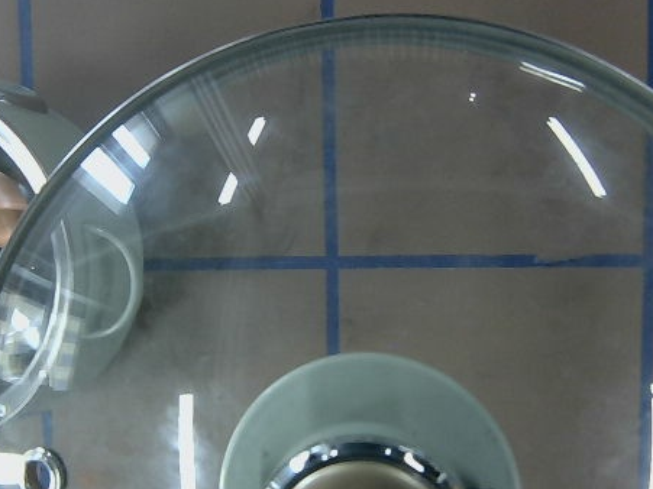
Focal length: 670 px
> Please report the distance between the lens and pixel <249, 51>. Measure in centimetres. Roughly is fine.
I'd say 19cm.
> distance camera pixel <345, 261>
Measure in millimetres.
I'd estimate 519mm.
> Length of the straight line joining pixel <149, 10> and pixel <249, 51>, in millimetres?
Straight line: 379mm.
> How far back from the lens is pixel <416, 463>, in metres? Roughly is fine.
Its depth is about 0.14m.
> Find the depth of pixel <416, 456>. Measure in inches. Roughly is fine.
The camera is 5in from pixel <416, 456>.
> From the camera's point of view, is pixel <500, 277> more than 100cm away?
No
